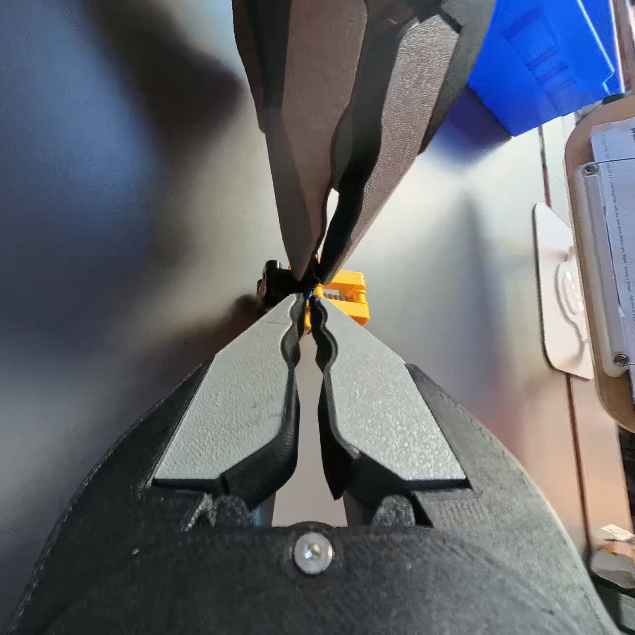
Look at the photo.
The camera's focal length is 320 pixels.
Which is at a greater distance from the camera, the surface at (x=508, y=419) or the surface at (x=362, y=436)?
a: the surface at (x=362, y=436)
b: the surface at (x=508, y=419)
b
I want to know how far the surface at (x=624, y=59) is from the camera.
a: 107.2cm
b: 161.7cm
b
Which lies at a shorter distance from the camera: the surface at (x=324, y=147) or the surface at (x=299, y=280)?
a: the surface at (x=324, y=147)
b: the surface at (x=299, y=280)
a
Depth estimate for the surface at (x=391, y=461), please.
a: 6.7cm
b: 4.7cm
a
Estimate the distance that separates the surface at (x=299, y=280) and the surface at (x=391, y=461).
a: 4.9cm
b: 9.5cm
b
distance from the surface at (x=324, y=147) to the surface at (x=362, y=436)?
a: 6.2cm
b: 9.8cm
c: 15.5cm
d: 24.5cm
b
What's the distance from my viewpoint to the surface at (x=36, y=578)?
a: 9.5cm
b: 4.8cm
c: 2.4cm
b
